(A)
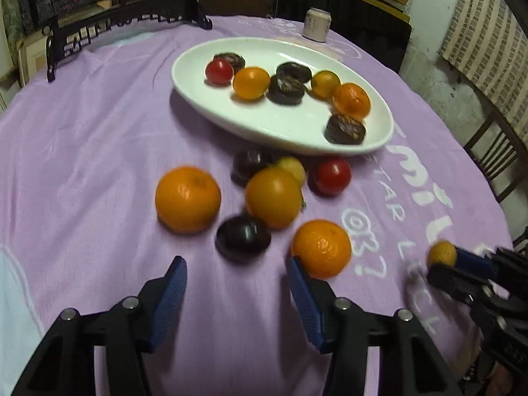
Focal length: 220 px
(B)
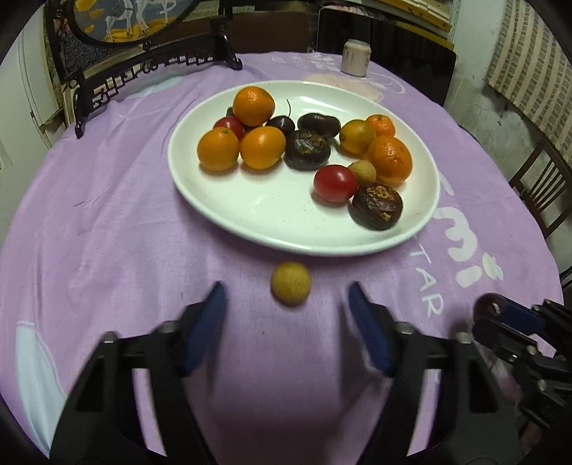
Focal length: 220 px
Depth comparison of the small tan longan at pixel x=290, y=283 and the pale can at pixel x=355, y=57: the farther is the pale can.
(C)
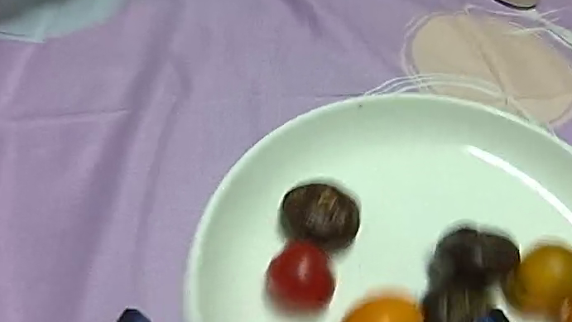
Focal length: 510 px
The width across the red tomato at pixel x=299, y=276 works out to 30 mm.
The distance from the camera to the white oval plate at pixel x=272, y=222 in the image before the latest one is 155 mm.
